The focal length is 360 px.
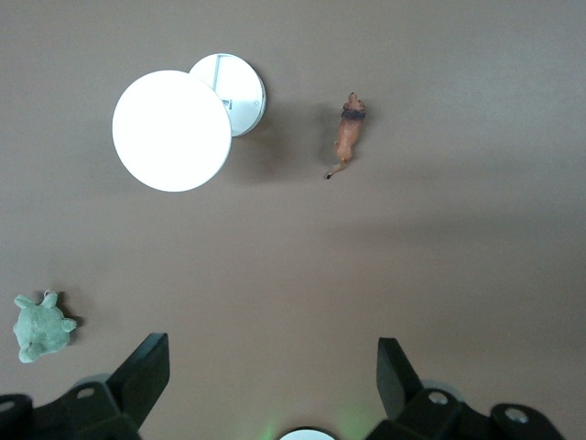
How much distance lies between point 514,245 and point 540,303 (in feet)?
0.399

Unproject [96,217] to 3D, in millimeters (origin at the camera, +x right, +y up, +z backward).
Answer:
(-345, 11, -610)

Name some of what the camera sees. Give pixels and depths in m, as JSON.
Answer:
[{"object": "green plush toy", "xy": [41, 326], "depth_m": 0.622}]

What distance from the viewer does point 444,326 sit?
0.628 metres

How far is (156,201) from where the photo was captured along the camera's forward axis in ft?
1.961

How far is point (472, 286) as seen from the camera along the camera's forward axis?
1.993ft

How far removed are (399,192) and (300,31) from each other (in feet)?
0.951

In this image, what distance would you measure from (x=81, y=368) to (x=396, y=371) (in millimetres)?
761

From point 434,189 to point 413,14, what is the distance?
0.262 meters

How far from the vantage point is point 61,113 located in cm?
56.9

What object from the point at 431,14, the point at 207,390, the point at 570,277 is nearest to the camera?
the point at 431,14

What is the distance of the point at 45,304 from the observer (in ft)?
2.068

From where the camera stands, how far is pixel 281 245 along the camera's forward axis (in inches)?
23.84

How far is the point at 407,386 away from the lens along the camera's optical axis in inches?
4.51

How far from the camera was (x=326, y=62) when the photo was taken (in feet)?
1.751

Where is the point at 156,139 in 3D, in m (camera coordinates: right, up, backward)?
(-0.138, 0.083, -0.349)

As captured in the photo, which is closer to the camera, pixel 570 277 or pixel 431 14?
pixel 431 14

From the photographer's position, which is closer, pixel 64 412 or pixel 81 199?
pixel 64 412
